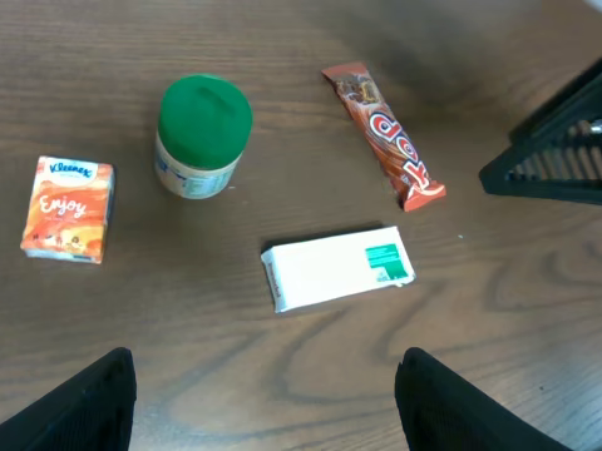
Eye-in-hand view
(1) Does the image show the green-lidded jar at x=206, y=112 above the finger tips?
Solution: yep
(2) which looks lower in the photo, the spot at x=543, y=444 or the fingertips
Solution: the spot at x=543, y=444
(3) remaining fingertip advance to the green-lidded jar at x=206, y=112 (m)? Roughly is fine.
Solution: 0.22
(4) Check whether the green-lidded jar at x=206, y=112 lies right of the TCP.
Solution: nope
